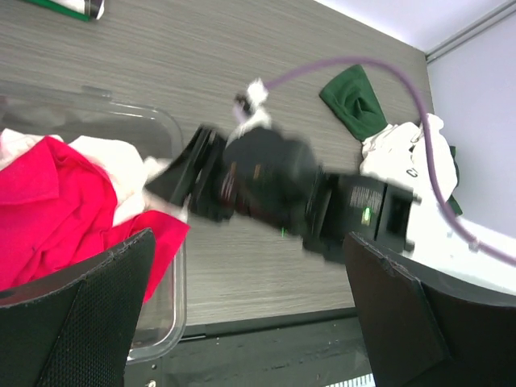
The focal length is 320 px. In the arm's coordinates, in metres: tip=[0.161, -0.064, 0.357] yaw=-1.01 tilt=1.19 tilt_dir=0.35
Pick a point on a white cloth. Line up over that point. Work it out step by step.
White cloth: pixel (115, 156)
Spot straight below the gripper: (139, 263)
Error right in the picture: about -0.050 m
Error up in the picture: about 0.132 m
Picture right, in the arm's axes = (cos(yaw), sin(yaw)) = (cos(-1.01), sin(-1.01)) = (0.532, -0.847)
Picture up, in the arm's axes = (-sin(yaw), cos(yaw)) = (0.847, 0.532)
Move = error right * picture right + error up * picture up = -0.050 * (0.532, -0.847) + 0.132 * (0.847, 0.532) = (0.085, 0.113) m
New position = tip + move = (0.161, -0.064) + (0.085, 0.113) = (0.246, 0.049) m
Distance to move = sqrt(0.085^2 + 0.113^2) = 0.141 m
Lined up before moving (within 0.02 m)? 0.141 >= 0.02, so no
